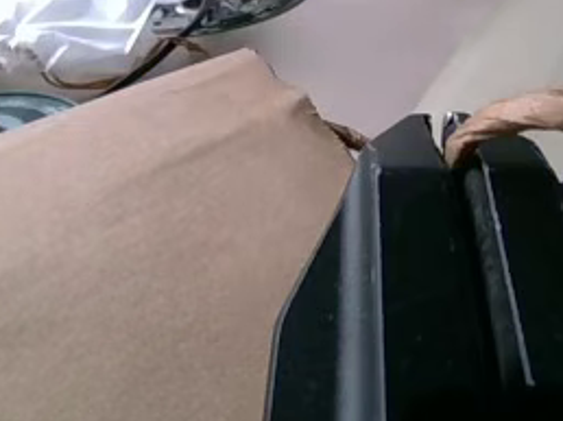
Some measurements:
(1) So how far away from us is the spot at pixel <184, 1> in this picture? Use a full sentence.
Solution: In camera coordinates, the spot at pixel <184, 1> has a depth of 0.550 metres.
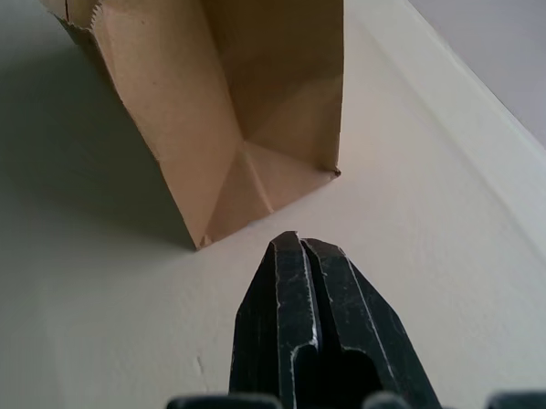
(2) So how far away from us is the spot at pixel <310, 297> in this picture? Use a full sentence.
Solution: In camera coordinates, the spot at pixel <310, 297> has a depth of 0.067 metres.
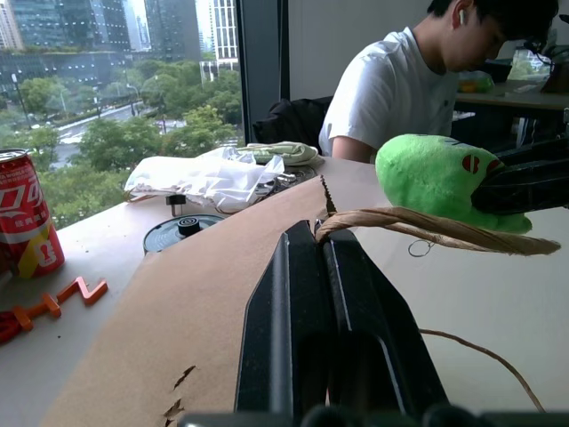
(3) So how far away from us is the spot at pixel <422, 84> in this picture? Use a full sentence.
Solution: In camera coordinates, the spot at pixel <422, 84> has a depth of 0.880 metres.
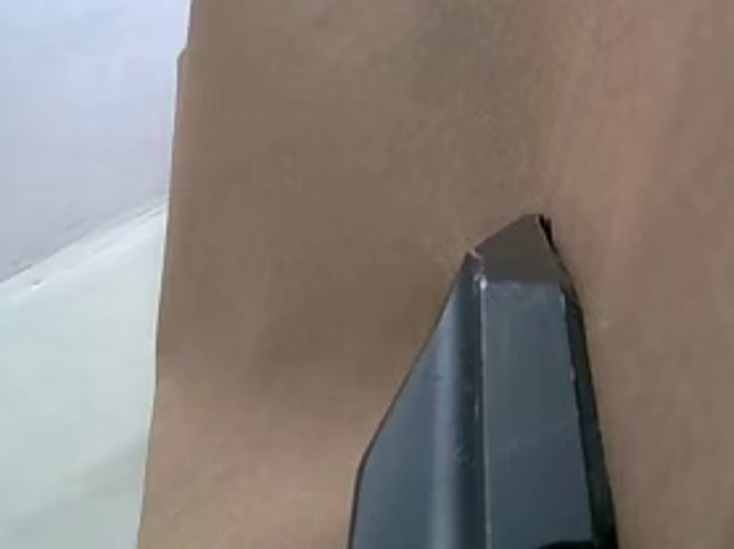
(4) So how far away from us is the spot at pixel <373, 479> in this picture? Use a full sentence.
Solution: In camera coordinates, the spot at pixel <373, 479> has a depth of 0.070 metres.
